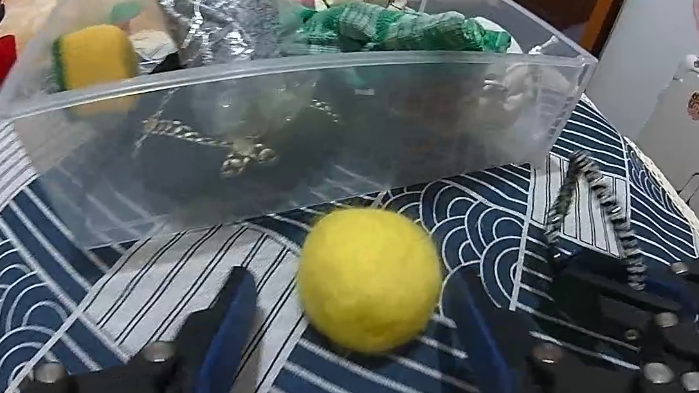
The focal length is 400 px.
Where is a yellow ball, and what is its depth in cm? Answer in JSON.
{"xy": [370, 265], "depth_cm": 11.4}
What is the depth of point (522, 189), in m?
0.203
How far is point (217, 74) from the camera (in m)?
0.104
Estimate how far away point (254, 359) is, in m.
0.118
